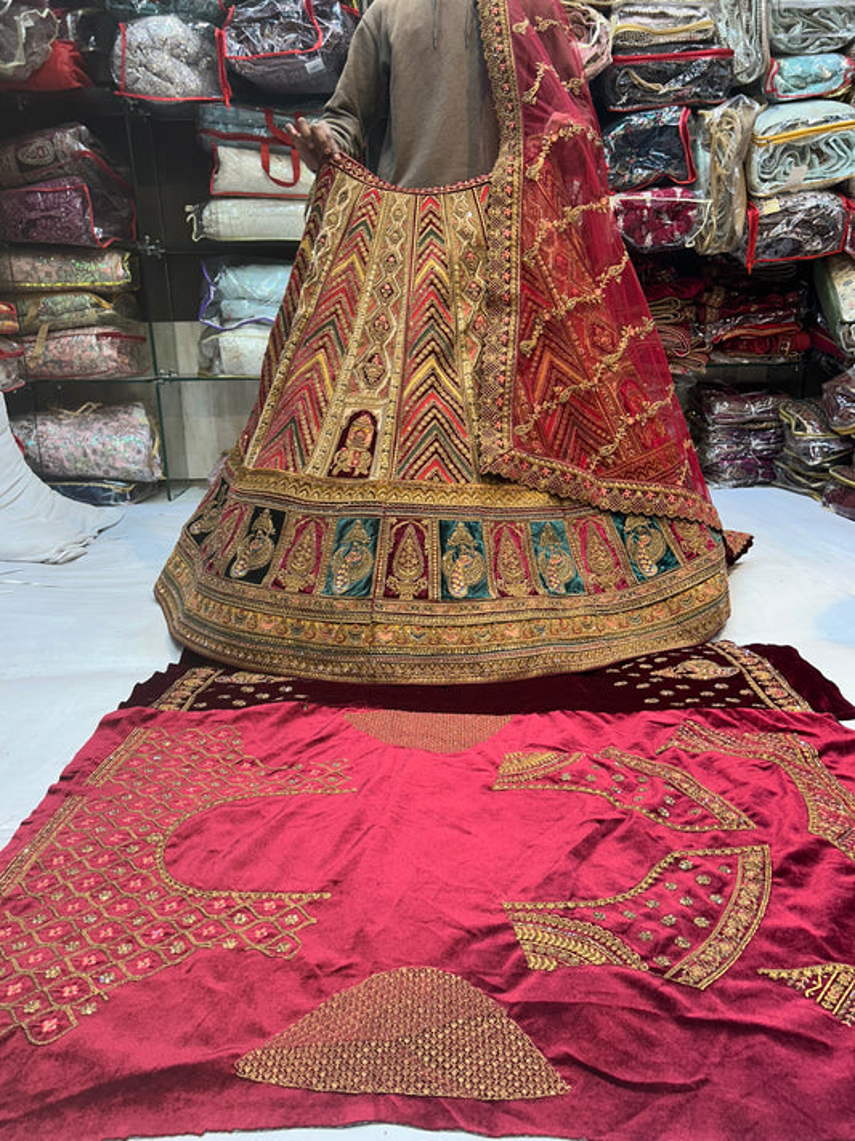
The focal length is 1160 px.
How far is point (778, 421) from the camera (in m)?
3.585
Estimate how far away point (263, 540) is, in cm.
219.2
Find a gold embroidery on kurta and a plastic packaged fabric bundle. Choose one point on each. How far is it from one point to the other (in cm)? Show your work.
Gold embroidery on kurta: pixel (406, 1043), depth ≈ 152.8 cm
Plastic packaged fabric bundle: pixel (724, 170), depth ≈ 315.2 cm
Offset in the image plane ≈ 190.2 cm
Depth offset = 315.2 - 152.8 = 162.4 cm
Distance = sqrt(offset in the image plane^2 + depth offset^2) = sqrt(190.2^2 + 162.4^2) = 250.1 cm
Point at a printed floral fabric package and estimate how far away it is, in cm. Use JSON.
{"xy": [92, 443], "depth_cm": 334.9}
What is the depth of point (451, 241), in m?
2.237
